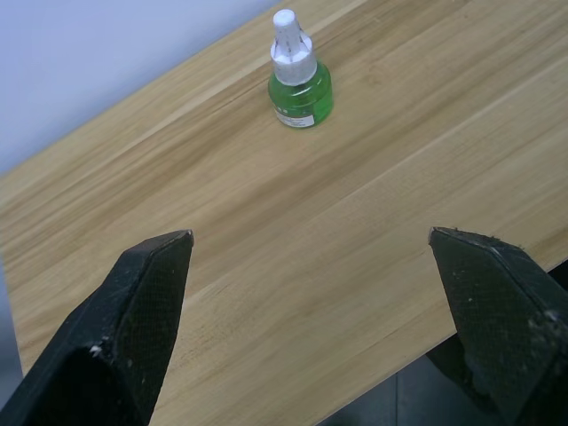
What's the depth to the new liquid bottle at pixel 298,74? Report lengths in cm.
The depth is 24.3cm.

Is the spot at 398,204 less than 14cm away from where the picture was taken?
No

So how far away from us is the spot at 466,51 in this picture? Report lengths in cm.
Somewhere near 26.9cm.

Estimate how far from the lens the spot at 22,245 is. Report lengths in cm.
Its depth is about 31.3cm.

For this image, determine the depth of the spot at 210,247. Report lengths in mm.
I'd estimate 263mm.

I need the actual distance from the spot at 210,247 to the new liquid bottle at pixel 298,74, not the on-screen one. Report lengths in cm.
About 13.9cm.

